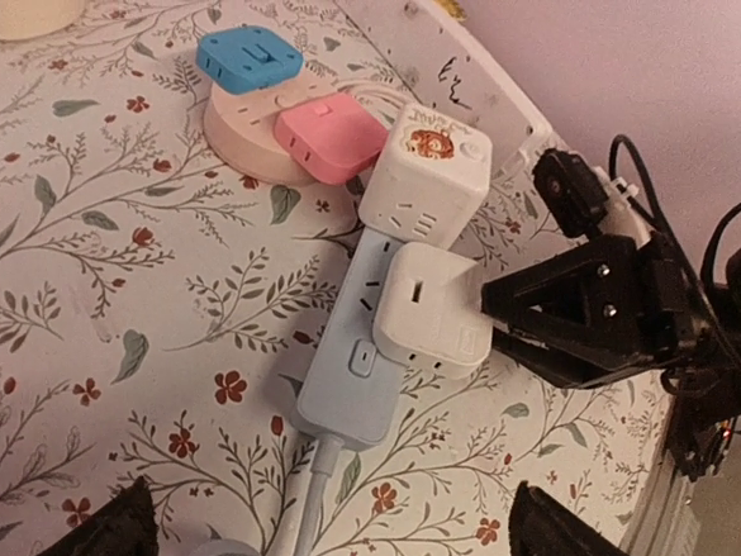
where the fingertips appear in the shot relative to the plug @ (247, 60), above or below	Below
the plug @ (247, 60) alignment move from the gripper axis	Left 5.5 cm; up 12.0 cm
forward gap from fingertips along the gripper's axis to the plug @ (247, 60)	22.5 cm
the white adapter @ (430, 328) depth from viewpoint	19.9 cm
